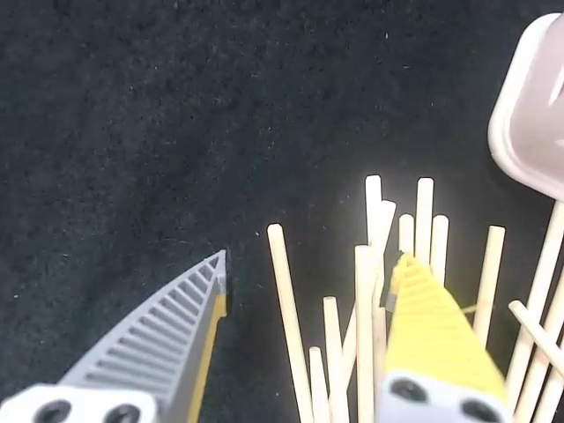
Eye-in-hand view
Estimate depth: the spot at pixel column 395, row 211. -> Close to 16.2 centimetres.
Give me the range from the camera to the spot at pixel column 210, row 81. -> Estimated at 16.1 centimetres.
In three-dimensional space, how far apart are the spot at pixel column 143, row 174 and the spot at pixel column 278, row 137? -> Approximately 5.5 centimetres.
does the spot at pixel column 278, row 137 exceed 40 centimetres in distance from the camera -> No
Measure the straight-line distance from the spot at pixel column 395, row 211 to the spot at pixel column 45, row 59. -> About 15.1 centimetres apart.
